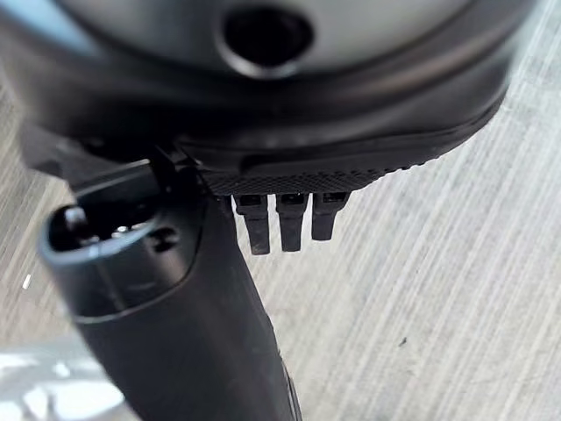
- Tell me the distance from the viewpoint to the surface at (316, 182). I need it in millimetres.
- ~87 mm
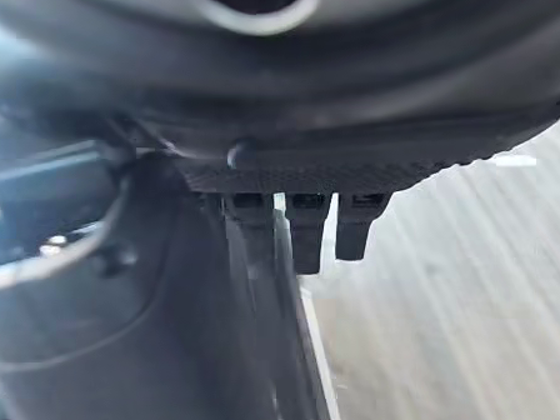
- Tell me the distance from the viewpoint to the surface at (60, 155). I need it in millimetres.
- ~51 mm
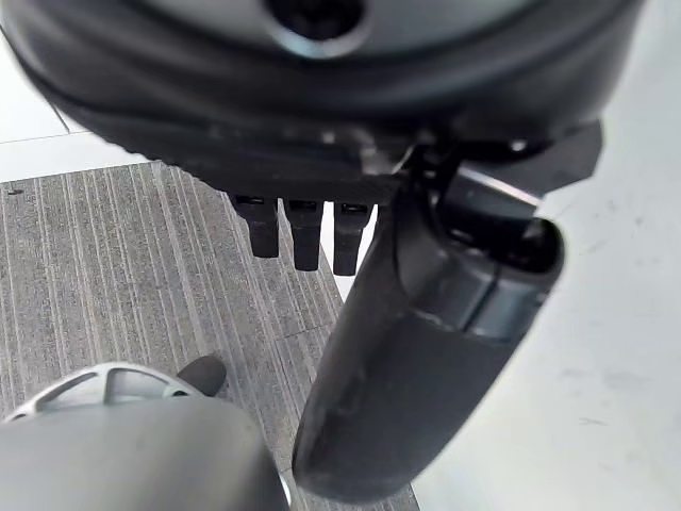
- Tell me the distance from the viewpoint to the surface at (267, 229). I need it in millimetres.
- ~144 mm
